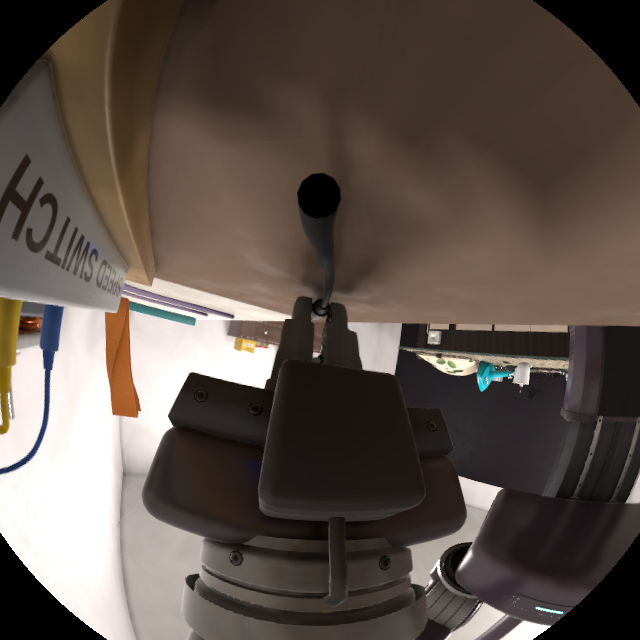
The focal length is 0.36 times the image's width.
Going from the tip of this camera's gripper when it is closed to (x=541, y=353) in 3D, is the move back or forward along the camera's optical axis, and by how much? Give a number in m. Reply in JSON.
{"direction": "forward", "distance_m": 0.711}

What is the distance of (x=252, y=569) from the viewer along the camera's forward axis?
25mm

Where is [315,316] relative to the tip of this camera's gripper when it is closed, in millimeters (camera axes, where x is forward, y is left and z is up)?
(-9, 1, 0)

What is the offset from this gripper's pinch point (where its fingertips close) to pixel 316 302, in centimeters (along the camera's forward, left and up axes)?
(-1.4, 0.1, 0.9)

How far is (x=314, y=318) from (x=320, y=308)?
27mm

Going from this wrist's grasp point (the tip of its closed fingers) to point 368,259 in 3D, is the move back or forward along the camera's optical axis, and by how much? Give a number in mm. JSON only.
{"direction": "back", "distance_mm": 69}

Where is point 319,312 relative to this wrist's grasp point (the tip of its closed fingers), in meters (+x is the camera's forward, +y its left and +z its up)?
(-0.016, -0.001, 0.002)

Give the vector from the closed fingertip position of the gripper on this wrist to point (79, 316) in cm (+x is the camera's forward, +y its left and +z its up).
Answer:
(41.5, 97.3, 1.2)

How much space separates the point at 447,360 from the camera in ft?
5.077

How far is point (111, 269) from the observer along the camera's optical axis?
0.067 meters

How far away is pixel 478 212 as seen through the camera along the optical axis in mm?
44

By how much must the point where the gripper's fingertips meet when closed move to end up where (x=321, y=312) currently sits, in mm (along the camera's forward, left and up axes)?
(-18, -3, 2)

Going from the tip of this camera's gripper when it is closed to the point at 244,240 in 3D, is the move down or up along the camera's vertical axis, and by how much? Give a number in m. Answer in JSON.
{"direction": "up", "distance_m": 0.031}

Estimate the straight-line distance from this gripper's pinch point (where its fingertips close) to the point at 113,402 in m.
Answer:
0.907

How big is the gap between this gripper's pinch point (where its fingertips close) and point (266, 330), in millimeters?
2110

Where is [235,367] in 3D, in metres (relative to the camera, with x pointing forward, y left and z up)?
(2.478, 0.962, -0.541)

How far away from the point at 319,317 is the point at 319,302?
0.48 inches

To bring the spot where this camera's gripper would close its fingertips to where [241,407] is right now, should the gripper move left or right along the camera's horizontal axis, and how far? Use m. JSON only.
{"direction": "left", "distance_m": 0.022}

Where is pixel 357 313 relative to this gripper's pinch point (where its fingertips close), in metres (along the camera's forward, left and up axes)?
(0.047, -0.035, 0.004)
